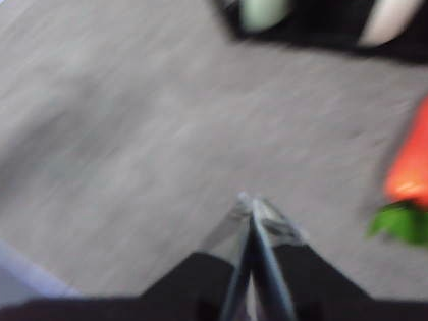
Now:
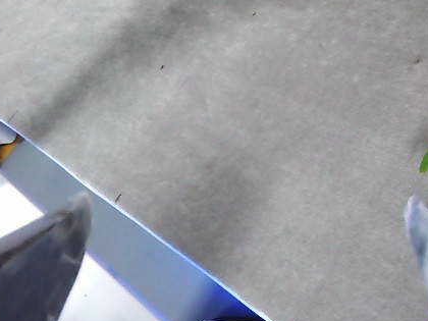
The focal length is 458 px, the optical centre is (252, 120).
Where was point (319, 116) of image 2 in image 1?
[269, 192]
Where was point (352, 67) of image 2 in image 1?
[296, 144]
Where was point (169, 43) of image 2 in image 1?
[117, 131]
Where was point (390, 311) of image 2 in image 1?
out of view
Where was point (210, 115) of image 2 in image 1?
[160, 199]
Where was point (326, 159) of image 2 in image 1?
hidden
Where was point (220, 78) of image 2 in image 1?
[170, 162]
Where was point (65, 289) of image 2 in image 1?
on the gripper
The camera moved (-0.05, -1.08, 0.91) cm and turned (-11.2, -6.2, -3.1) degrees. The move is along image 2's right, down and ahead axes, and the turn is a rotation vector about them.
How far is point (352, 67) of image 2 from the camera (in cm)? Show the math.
Same point in image 1: (296, 144)
Lens distortion: small
With the camera's turn undone = (296, 144) rotated by (11.2, 6.2, 3.1) degrees = (349, 57)
Disparity in y = 57 - 67 = -10 px
Pixels from centre = 57 - 120 = -63 px
Depth = (focal length × move down - pixels from centre × move ahead) / disparity = (458 × (-1.08) - (-63) × 0.91) / (-10) = (-494.64 - (-57.33)) / (-10) = -437.31 / (-10) = 43.7 cm
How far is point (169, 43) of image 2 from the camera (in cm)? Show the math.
Same point in image 1: (117, 131)
Lens distortion: small
With the camera's turn undone = (117, 131) rotated by (11.2, 6.2, 3.1) degrees = (170, 36)
Disparity in y = 36 - 43 = -7 px, too small to triangulate
Estimated depth ≈ 54.4 cm
